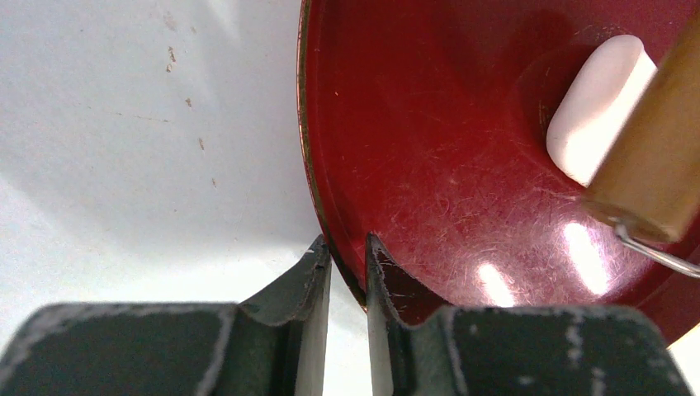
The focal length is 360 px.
[request] The red plate near (436, 77) is where the rolling pin near (647, 205) has to end up. Which way does it move, left or right?
[reply] left
[request] To be placed on the red plate near (436, 77), does the rolling pin near (647, 205) have to go down or up in the frame?
[reply] up
[request] Is a 30 millimetres forward movement of the gripper going to undershoot the red plate near (436, 77) with the fingertips? (Y/N)
[reply] Y
